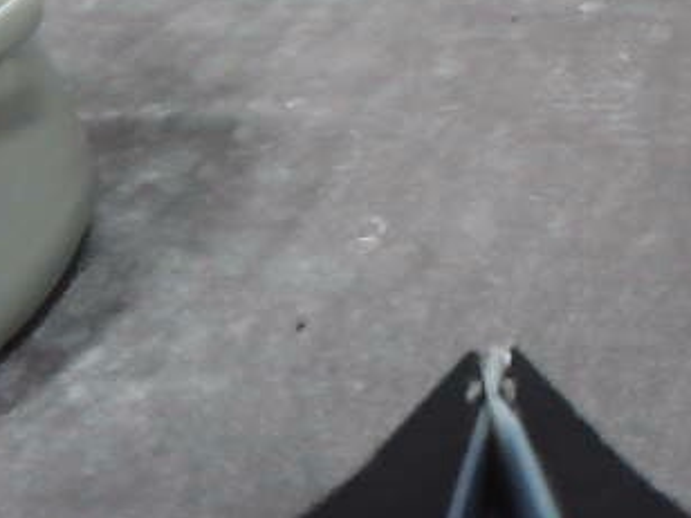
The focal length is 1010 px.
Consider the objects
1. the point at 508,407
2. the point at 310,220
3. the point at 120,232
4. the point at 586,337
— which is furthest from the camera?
the point at 120,232

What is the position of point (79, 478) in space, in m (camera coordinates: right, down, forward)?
(-0.077, 0.064, 0.320)

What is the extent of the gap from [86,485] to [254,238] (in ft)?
0.388

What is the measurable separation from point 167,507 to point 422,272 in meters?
0.114

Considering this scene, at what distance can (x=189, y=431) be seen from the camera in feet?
1.064

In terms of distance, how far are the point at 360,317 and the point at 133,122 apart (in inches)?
8.37

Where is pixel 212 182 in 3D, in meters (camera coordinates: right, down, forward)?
(-0.056, -0.033, 0.444)

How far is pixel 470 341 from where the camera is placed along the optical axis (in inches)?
12.73

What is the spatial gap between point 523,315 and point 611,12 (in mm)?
228

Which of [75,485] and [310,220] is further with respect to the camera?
[310,220]

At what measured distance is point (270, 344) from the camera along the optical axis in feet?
1.141

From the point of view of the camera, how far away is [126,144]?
490mm

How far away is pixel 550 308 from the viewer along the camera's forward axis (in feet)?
1.066

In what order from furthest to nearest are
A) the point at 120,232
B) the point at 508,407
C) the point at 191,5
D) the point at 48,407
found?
the point at 191,5
the point at 120,232
the point at 48,407
the point at 508,407

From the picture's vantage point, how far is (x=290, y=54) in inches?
21.01

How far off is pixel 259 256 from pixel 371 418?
0.103 metres

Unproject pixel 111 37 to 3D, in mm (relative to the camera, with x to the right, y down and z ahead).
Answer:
(-135, -130, 606)

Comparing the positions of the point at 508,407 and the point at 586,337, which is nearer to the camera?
the point at 508,407

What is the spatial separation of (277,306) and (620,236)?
0.123 m

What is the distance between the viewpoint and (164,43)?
22.94 inches

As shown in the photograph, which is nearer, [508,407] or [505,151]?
[508,407]

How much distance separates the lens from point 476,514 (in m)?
0.110

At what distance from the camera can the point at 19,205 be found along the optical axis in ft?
1.141
